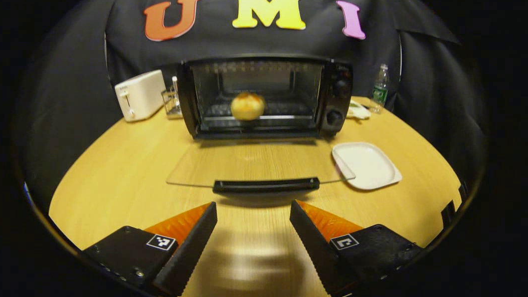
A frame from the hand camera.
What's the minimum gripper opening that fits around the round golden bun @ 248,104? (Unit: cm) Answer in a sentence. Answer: The round golden bun @ 248,104 is roughly 6.1 cm across.
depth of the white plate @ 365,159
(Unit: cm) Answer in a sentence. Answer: The camera is separated from the white plate @ 365,159 by 25.7 cm.
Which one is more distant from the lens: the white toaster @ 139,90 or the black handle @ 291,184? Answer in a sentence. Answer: Of the white toaster @ 139,90 and the black handle @ 291,184, the more remote from the camera is the white toaster.
